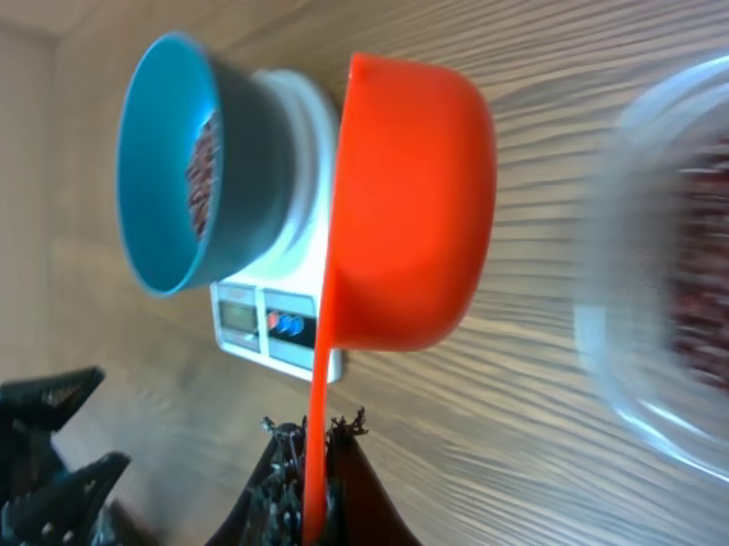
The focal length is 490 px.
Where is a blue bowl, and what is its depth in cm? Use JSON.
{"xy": [186, 88], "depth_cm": 36.2}
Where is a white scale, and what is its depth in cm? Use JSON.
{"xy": [266, 298], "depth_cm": 37.4}
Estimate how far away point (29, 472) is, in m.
0.39
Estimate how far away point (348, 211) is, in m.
0.09
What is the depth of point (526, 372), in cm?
24.2
